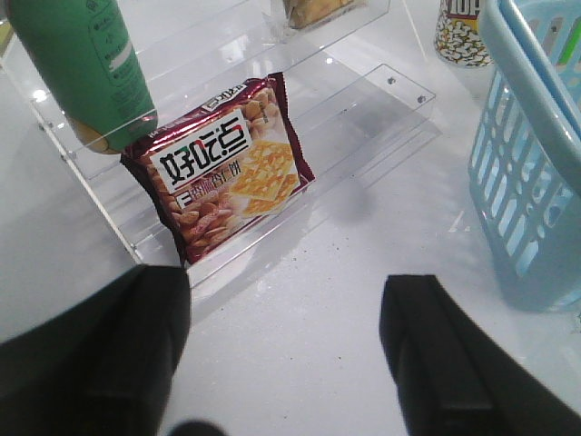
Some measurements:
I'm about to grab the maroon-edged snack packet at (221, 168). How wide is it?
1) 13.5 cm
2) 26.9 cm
1

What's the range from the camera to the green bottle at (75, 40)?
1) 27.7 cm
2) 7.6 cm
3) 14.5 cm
1

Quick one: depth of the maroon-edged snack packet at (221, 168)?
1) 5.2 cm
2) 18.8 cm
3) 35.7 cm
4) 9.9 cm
3

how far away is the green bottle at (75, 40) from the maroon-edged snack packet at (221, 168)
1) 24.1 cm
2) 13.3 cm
2

